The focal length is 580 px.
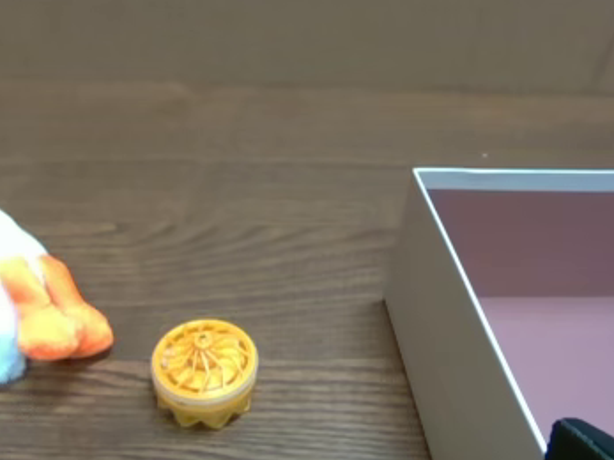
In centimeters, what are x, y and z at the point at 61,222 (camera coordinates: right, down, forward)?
(-17.2, -0.6, 38.9)

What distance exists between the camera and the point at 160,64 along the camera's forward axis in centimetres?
58.1

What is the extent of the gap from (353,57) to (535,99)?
199 mm

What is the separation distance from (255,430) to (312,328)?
0.246 ft

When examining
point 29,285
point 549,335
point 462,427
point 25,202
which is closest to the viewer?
point 462,427

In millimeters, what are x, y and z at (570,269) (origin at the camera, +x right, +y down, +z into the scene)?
(155, 24, 350)

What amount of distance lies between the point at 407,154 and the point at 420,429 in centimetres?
27.5

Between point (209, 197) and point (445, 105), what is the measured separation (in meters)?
0.29

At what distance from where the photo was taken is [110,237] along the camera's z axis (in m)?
0.38

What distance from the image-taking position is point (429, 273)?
0.890 feet

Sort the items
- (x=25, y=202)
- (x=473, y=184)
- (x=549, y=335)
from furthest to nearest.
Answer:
1. (x=25, y=202)
2. (x=549, y=335)
3. (x=473, y=184)

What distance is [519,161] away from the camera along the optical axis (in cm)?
50.8

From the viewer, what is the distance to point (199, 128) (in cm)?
51.4

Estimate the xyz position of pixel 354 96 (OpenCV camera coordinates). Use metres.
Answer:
(0.048, -0.137, 0.595)

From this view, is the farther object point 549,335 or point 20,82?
point 20,82

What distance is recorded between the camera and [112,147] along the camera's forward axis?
0.48 meters

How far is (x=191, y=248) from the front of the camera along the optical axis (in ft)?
1.24

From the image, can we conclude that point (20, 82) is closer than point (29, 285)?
No

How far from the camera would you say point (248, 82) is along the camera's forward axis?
1.973ft

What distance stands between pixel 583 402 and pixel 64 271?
277 millimetres

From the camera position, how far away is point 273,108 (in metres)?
0.56

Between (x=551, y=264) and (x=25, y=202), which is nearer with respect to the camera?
(x=551, y=264)

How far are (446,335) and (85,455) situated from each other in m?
0.17
